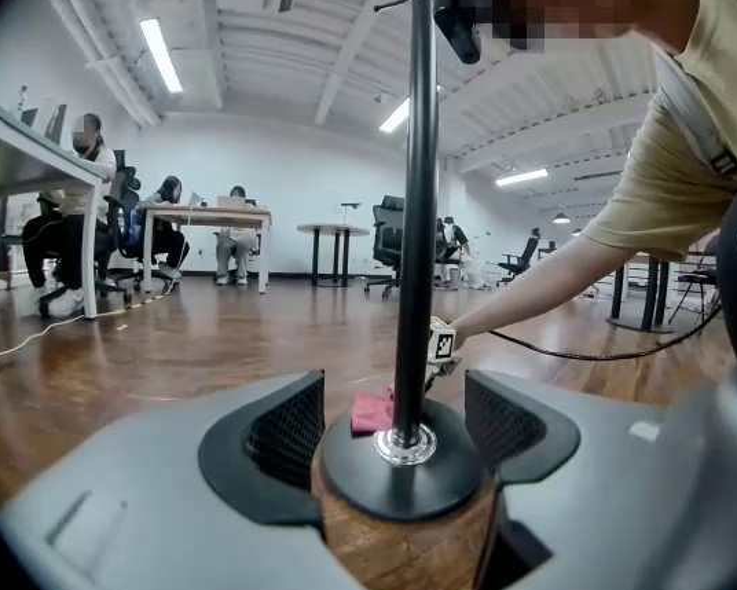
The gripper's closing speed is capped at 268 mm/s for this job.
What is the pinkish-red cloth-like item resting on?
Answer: It is resting on the round black base of the stand.
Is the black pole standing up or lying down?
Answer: The black pole is standing upright.
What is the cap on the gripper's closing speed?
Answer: 268 mm/s
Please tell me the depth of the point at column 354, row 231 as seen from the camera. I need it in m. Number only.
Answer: 2.46
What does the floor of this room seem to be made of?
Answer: Brown wood or wood-look planks
